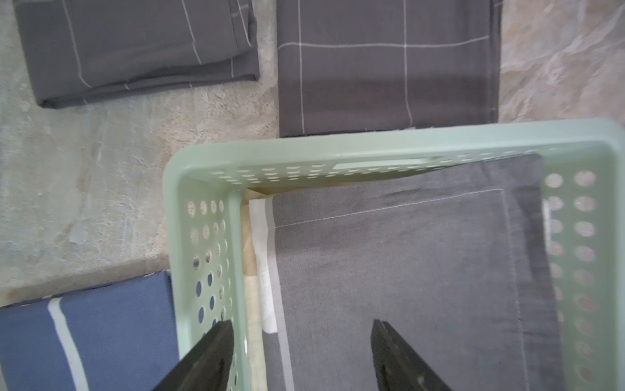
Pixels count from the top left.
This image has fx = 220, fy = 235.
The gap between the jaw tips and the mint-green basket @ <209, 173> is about 9 centimetres.
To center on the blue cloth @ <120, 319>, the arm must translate left.
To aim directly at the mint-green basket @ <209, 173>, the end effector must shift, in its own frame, up.
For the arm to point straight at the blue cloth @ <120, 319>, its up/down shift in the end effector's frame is 7 centimetres down.
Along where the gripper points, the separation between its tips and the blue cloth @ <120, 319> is 5 centimetres.
